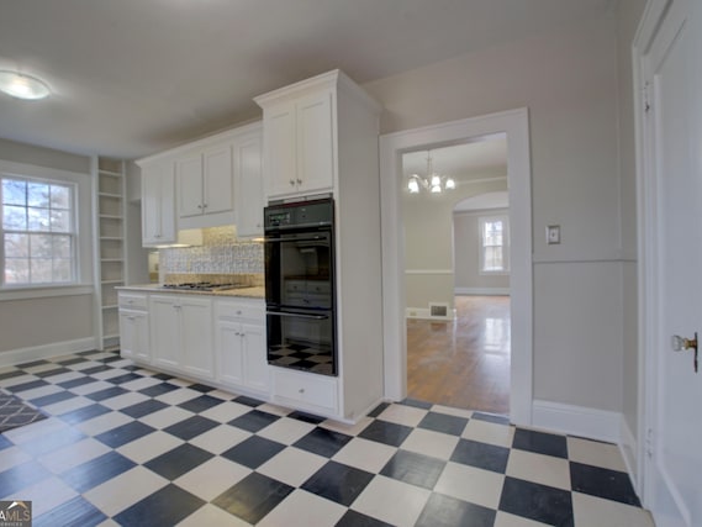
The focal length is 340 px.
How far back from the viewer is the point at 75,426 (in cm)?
244

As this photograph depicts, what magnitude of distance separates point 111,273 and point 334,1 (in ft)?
15.4

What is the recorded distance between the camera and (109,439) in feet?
7.37

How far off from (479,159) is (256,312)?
14.1ft

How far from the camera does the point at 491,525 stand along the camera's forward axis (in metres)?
1.50

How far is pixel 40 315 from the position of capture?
4264 mm

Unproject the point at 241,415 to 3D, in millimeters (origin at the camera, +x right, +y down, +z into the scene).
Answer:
(-837, 1154, 2604)

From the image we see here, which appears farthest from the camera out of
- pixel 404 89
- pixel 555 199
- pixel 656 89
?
pixel 404 89

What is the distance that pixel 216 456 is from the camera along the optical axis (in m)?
2.05

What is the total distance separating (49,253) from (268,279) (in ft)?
12.1

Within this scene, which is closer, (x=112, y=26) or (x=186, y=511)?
(x=186, y=511)

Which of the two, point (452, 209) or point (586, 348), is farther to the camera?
point (452, 209)

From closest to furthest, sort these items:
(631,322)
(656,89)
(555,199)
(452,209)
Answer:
1. (656,89)
2. (631,322)
3. (555,199)
4. (452,209)

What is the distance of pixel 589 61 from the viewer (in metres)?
2.18

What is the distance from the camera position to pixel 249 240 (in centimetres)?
351

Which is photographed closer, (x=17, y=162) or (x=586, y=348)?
(x=586, y=348)

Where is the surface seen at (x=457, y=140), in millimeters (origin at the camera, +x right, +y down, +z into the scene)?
(791, -923, 2570)

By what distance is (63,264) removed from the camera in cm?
453

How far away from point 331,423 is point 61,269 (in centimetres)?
438

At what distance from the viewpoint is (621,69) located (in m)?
2.03

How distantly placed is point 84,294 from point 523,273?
5398 mm

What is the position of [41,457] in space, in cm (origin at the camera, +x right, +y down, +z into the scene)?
(-188, 117, 206)

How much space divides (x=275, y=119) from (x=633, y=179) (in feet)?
7.56
